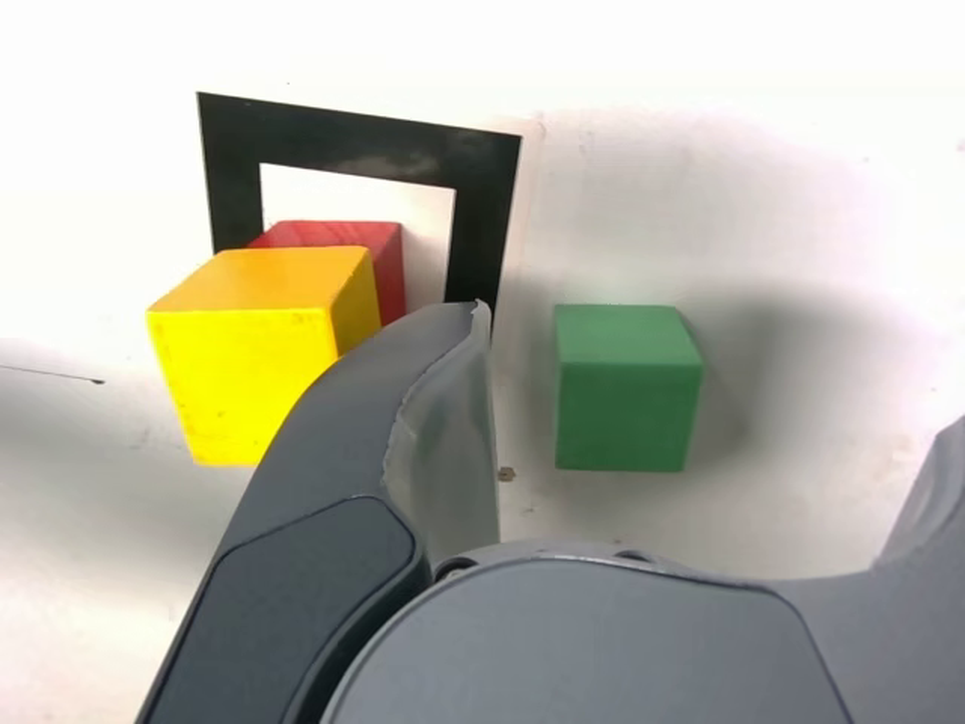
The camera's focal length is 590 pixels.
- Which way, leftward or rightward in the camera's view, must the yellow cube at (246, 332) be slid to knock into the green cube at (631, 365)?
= rightward
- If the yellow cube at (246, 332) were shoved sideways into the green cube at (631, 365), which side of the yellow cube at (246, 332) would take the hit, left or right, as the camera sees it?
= right
